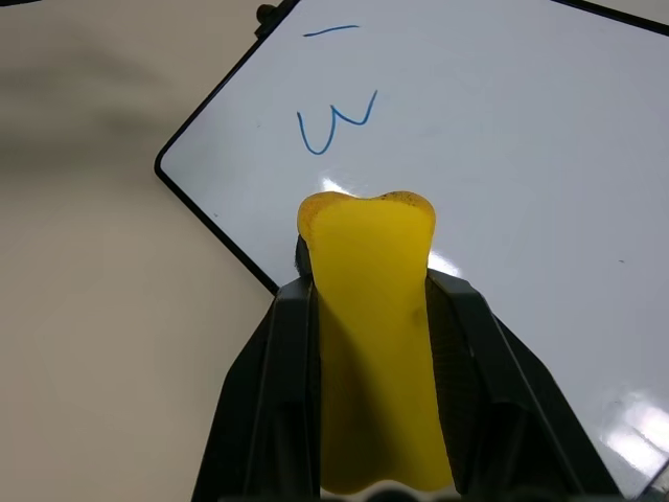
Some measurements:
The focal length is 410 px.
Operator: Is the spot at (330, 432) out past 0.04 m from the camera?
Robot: yes
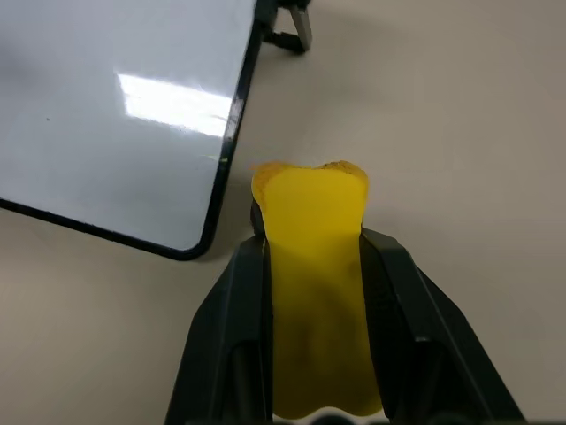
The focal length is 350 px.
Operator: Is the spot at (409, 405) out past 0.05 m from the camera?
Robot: yes
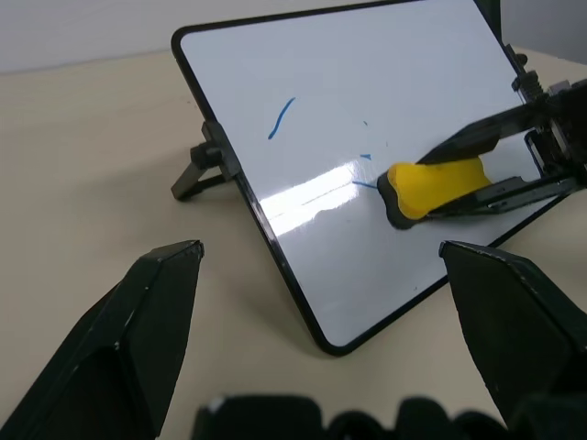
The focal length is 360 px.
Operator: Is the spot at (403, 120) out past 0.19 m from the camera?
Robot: yes
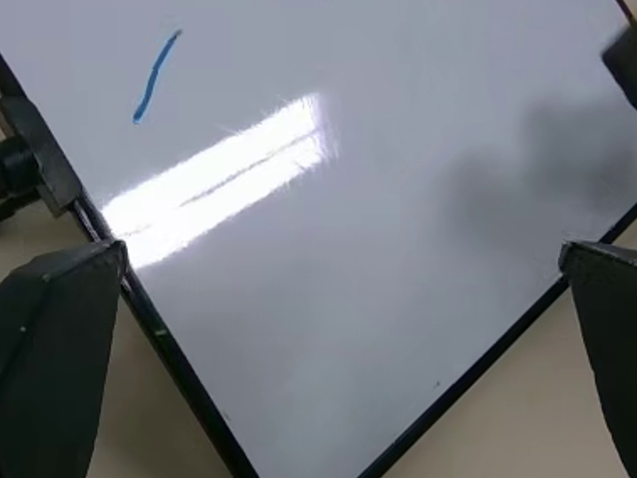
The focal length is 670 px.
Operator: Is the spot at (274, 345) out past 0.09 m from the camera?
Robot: yes
